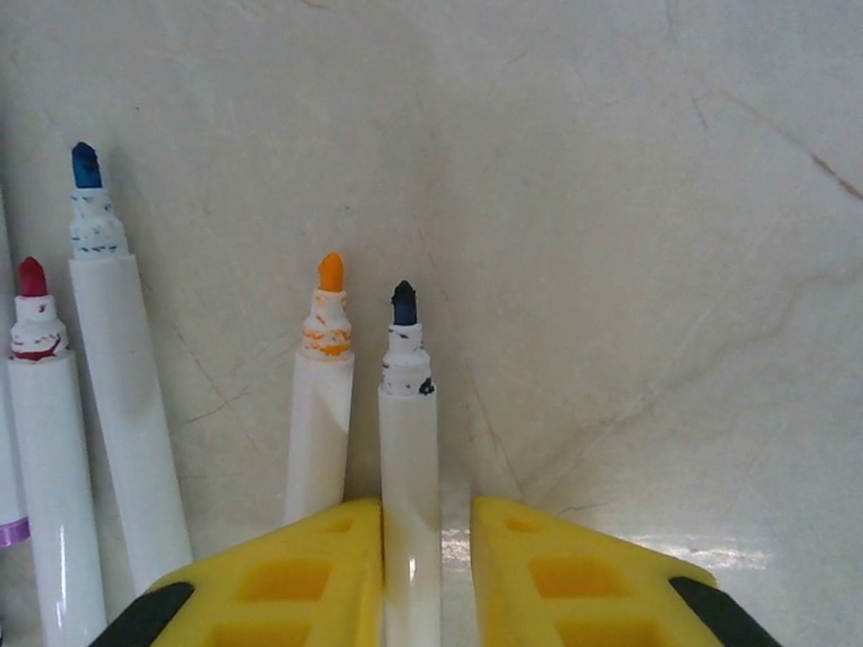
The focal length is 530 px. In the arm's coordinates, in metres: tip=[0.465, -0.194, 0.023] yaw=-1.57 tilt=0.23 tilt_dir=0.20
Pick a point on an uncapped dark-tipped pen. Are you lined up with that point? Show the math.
Uncapped dark-tipped pen: pixel (407, 473)
Going straight down, the gripper lands at: (428, 525)
Offset right in the picture: about -0.003 m
Offset up in the picture: about 0.015 m
Picture right, in the arm's axes = (cos(yaw), sin(yaw)) = (cos(-1.57), sin(-1.57)) = (0.001, -1.000)
Picture up, in the arm's axes = (-sin(yaw), cos(yaw)) = (1.000, 0.001)
Move = offset right * picture right + offset up * picture up = -0.003 * (0.001, -1.000) + 0.015 * (1.000, 0.001) = (0.015, 0.003) m
Target = tip + move = (0.465, -0.194) + (0.015, 0.003) = (0.480, -0.191) m
Length of the move = sqrt(0.015^2 + 0.003^2) = 0.015 m
Lined up (within 0.02 m)? 0.015 < 0.02, so yes
